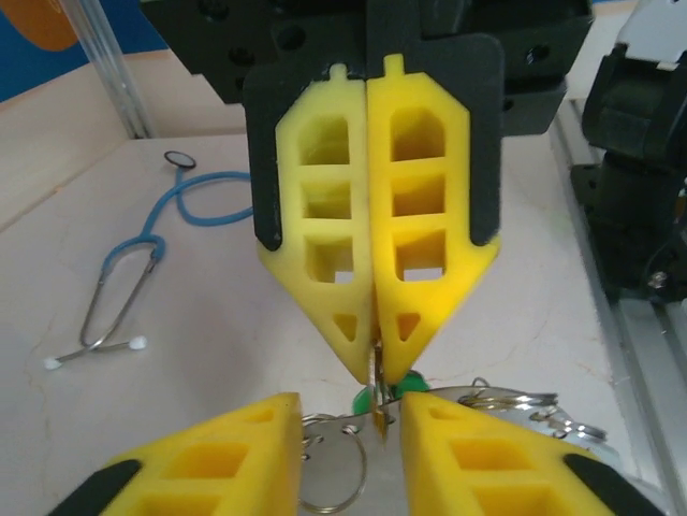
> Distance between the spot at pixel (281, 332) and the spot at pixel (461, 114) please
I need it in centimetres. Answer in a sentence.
They're about 29.6 cm apart.
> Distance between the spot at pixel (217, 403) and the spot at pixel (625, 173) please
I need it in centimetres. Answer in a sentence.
They're about 36.6 cm apart.
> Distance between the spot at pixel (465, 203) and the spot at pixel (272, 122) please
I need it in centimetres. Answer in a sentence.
They're about 4.3 cm apart.
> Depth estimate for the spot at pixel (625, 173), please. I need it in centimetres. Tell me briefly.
Around 33.8 cm.
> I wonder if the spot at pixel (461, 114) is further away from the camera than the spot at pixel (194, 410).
No
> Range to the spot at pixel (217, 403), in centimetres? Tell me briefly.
30.8 cm or so.
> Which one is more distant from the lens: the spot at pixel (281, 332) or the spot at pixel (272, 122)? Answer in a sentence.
It would be the spot at pixel (281, 332).
